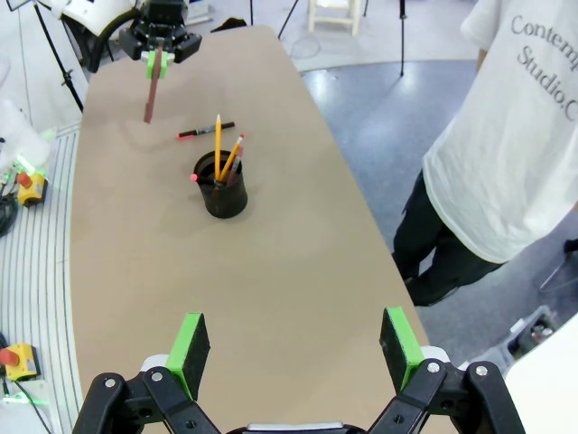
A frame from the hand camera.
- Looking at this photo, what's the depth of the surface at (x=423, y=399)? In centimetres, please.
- Approx. 7.8 centimetres
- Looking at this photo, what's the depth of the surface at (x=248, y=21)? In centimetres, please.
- Approx. 264.0 centimetres
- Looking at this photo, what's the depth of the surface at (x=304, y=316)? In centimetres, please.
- Approx. 51.5 centimetres
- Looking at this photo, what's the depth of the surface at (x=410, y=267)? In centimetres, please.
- Approx. 112.5 centimetres
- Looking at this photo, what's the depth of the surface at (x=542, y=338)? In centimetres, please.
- Approx. 113.8 centimetres
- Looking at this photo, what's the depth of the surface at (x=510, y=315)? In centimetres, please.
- Approx. 140.4 centimetres
